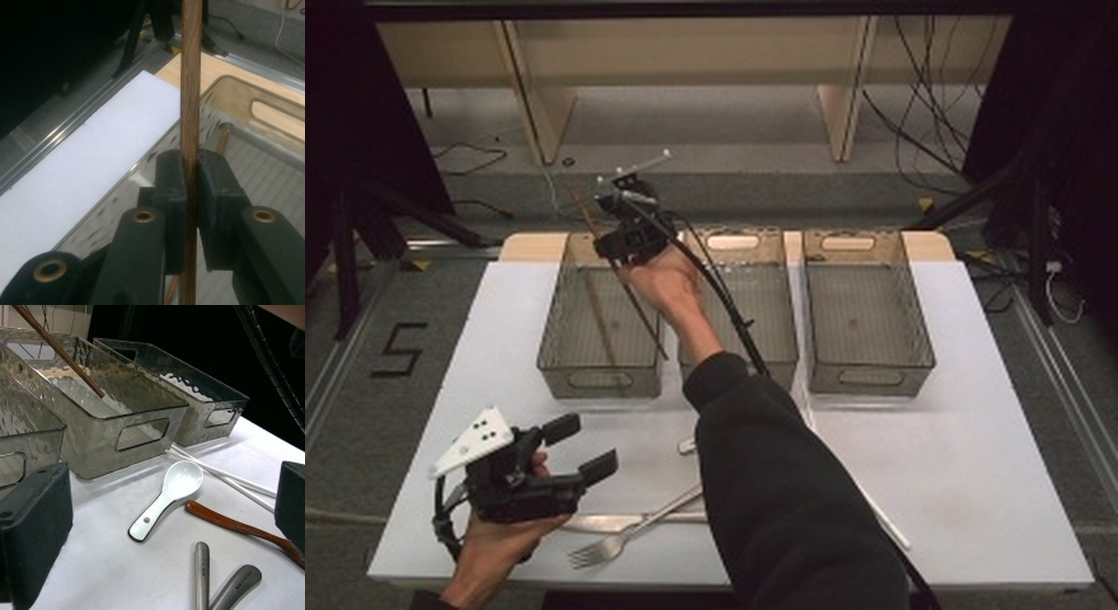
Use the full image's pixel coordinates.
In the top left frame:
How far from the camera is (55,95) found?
135.6 centimetres

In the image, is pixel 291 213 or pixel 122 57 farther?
pixel 122 57

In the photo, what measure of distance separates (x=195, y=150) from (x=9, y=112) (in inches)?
50.00

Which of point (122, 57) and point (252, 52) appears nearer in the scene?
point (252, 52)

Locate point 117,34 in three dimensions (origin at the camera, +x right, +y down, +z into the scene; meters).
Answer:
(-0.186, -0.634, 1.494)

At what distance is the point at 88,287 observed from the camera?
0.198 ft

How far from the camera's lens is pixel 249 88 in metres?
0.271

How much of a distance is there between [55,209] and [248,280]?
300 mm

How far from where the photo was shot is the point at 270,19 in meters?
1.469

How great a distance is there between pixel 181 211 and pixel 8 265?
29.9 cm

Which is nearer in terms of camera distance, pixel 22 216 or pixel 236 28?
pixel 22 216

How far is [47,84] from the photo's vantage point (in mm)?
1283

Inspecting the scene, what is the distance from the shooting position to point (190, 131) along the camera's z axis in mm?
95

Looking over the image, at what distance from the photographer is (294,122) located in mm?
264

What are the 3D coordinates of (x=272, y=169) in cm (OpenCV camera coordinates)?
(13.1, 1.9, 29.5)

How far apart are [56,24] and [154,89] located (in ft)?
3.209

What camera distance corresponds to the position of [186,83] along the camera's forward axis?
95mm
